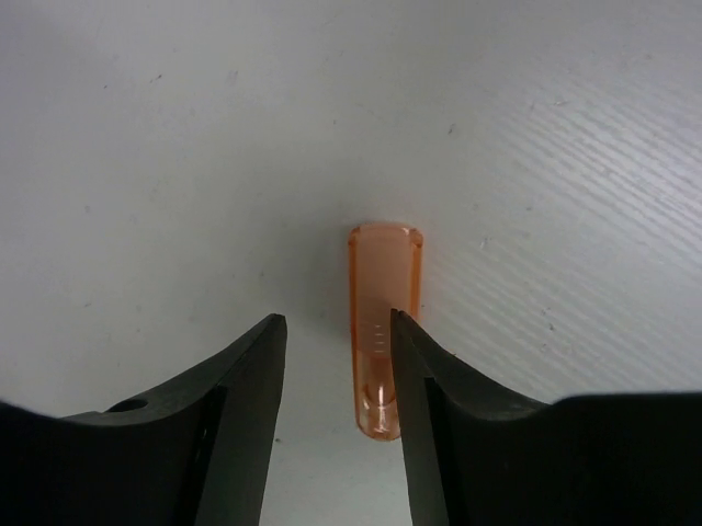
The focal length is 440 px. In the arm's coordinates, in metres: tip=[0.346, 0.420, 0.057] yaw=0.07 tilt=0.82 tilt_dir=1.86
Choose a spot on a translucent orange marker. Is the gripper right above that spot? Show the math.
Translucent orange marker: at (384, 249)
Where the gripper would land: (348, 314)
Gap right in the picture: about 0.015 m
Gap up in the picture: about 0.024 m
Picture right, in the arm's axes = (cos(yaw), sin(yaw)) = (cos(0.07), sin(0.07)) = (0.998, 0.070)
Picture up, in the arm's axes = (-sin(yaw), cos(yaw)) = (-0.070, 0.998)
Move = gap right * picture right + gap up * picture up = 0.015 * (0.998, 0.070) + 0.024 * (-0.070, 0.998) = (0.013, 0.025) m
New position = tip + move = (0.346, 0.420) + (0.013, 0.025) = (0.359, 0.445) m
Length of the move = sqrt(0.013^2 + 0.025^2) = 0.028 m
Lined up (within 0.02 m)? 0.028 >= 0.02, so no
